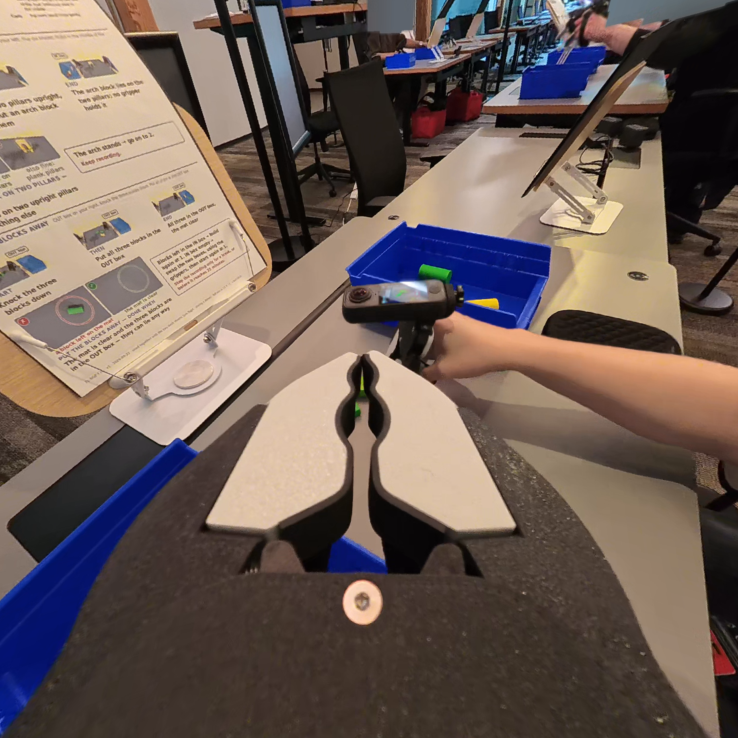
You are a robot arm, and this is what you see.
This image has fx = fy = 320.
Relative to the camera, the spot at x=42, y=440 is deeper than the spot at x=230, y=214 by 92 centimetres.
The front-to-back separation from the spot at x=47, y=159 back to the spot at x=656, y=476 is 7 centimetres.
The photo places the spot at x=619, y=618 at a depth of 5 centimetres.
Measured in 3D, the distance from the spot at x=656, y=476 to the spot at x=189, y=525 is 49 centimetres.
